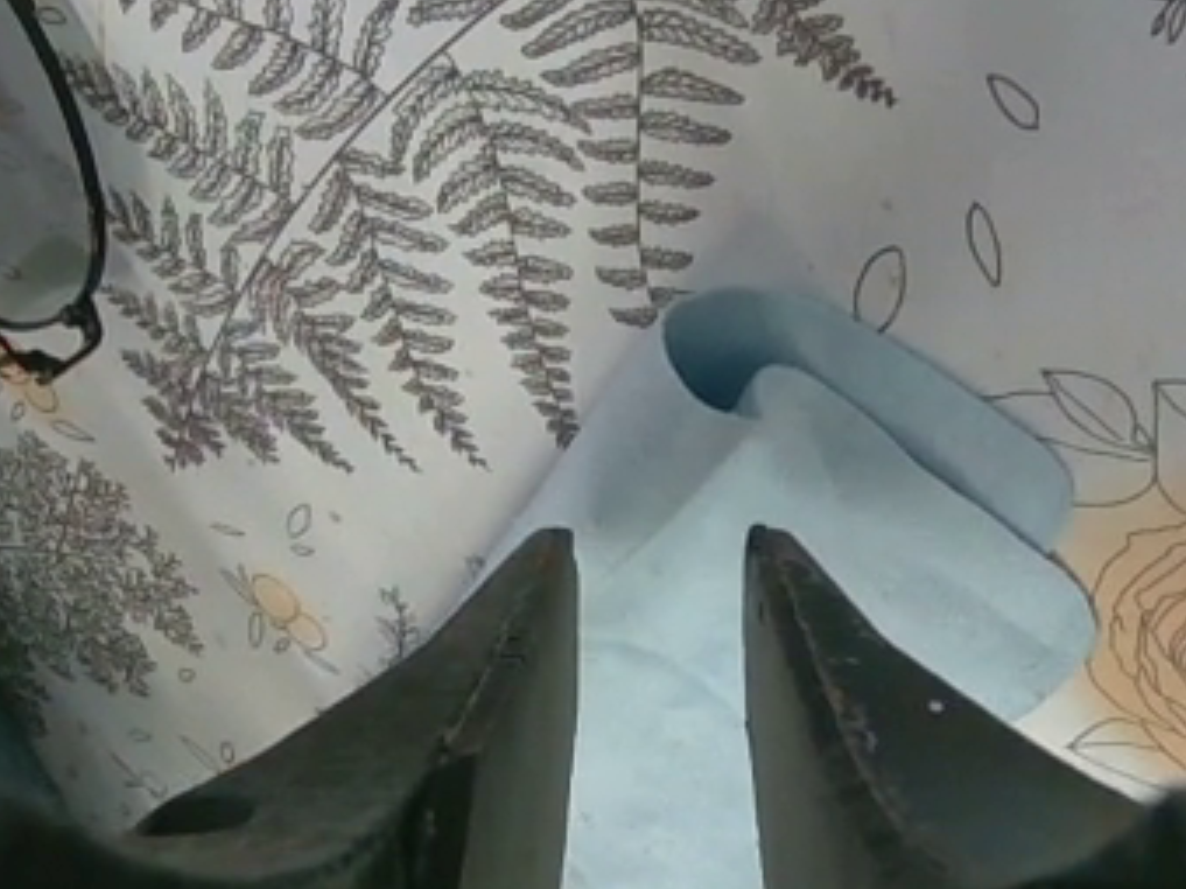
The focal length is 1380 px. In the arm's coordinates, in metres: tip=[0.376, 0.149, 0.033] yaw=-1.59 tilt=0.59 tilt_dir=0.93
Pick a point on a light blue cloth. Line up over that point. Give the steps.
Light blue cloth: at (767, 411)
Spot straight below the gripper: (736, 475)
Error right in the image ≈ 0.004 m
Error up in the image ≈ 0.009 m
Image right, in the arm's axes = (cos(yaw), sin(yaw)) = (cos(-1.59), sin(-1.59)) = (-0.019, -1.000)
Image up, in the arm's axes = (-sin(yaw), cos(yaw)) = (1.000, -0.019)
Move = error right * image right + error up * image up = 0.004 * (-0.019, -1.000) + 0.009 * (1.000, -0.019) = (0.009, -0.004) m
Goal = tip + move = (0.376, 0.149) + (0.009, -0.004) = (0.385, 0.145) m
Length of the move = sqrt(0.009^2 + (-0.004)^2) = 0.010 m
Lined up before the move (within 0.02 m)? 0.010 < 0.02, so yes
